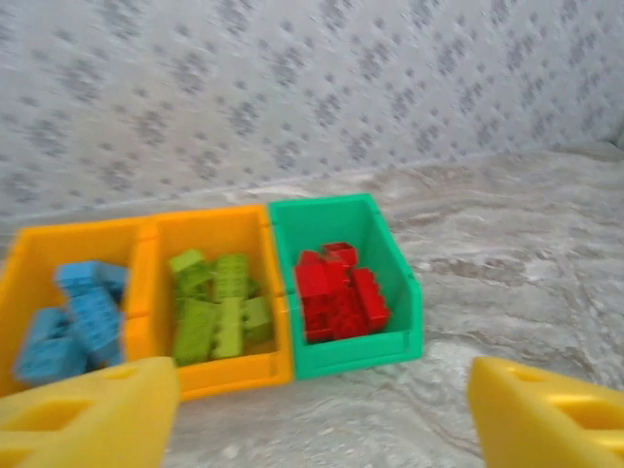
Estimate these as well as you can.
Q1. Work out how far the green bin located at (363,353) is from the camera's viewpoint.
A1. Looks like 34.2 centimetres.

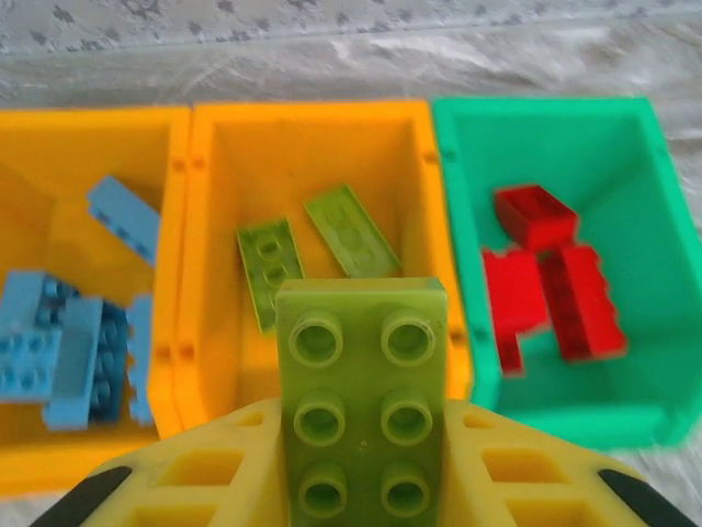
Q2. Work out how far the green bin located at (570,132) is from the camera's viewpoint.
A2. Looks like 23.8 centimetres.

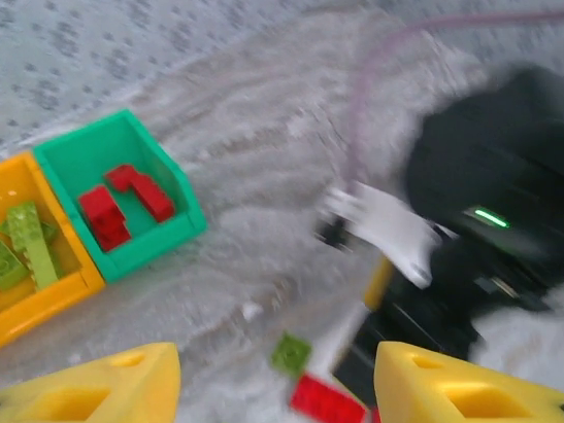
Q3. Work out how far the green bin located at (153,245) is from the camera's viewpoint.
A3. Looks like 42.5 centimetres.

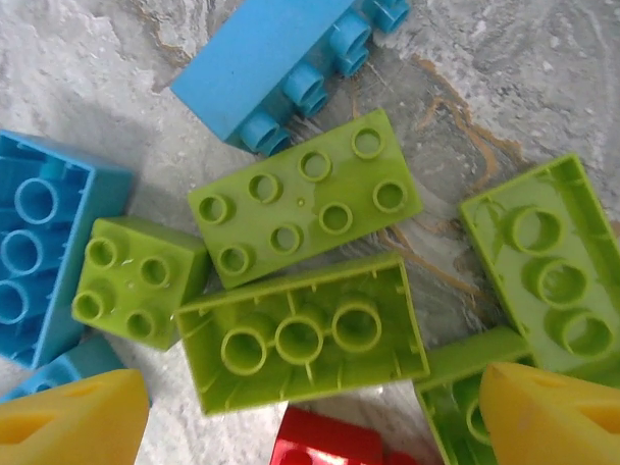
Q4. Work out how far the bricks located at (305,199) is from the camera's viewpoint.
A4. Looks like 11.6 centimetres.

